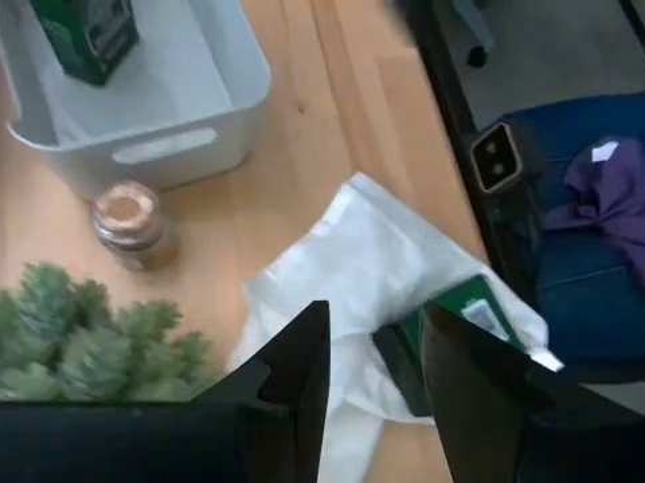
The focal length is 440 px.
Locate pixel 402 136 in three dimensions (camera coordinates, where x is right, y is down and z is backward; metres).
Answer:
(0.066, -0.088, -0.362)

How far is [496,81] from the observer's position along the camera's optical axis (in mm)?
1454

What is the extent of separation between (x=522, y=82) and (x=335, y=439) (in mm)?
1541

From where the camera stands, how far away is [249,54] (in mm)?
270

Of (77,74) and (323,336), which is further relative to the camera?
(77,74)

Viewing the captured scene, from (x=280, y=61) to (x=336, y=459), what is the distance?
11.85 inches

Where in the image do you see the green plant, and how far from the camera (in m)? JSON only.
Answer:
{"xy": [51, 349], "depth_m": 0.161}

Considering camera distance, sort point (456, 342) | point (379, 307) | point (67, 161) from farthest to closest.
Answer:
point (379, 307) → point (67, 161) → point (456, 342)

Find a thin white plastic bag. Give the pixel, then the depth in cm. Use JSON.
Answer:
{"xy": [360, 289], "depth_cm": 26.2}

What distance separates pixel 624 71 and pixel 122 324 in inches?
78.51

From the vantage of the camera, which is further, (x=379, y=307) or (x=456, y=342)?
(x=379, y=307)

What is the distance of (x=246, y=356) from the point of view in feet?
0.838

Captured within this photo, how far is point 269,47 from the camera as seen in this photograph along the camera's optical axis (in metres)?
0.363

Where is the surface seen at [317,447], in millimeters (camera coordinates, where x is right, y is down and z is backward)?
(-1, 39, -81)

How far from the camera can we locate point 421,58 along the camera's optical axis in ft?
1.313

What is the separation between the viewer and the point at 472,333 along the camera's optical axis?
84mm

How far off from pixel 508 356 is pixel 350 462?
0.713 feet

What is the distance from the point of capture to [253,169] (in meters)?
0.322

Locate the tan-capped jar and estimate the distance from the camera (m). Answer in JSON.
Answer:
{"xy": [129, 224], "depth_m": 0.230}

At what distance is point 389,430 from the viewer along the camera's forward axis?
279mm
